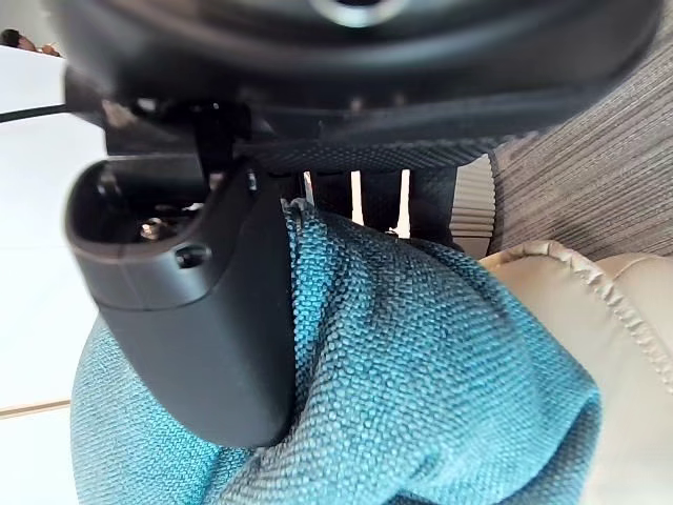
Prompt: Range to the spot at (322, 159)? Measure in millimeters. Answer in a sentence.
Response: From the lens, the spot at (322, 159) is about 67 millimetres away.

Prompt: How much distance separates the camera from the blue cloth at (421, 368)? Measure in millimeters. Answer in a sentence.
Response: The distance from the camera to the blue cloth at (421, 368) is 64 millimetres.

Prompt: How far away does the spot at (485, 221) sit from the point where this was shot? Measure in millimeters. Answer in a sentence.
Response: Relative to the camera, the spot at (485, 221) sits at a depth of 705 millimetres.

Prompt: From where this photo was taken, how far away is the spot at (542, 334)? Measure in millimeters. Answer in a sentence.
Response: The spot at (542, 334) sits 92 millimetres from the camera.

